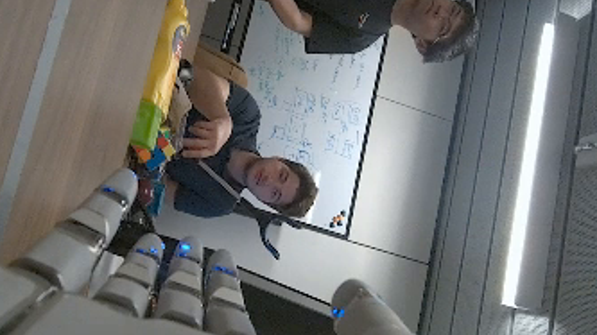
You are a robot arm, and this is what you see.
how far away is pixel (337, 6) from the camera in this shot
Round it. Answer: 1.6 meters
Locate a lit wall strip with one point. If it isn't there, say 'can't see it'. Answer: (529, 163)
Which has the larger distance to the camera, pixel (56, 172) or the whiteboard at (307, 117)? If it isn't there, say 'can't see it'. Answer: the whiteboard at (307, 117)
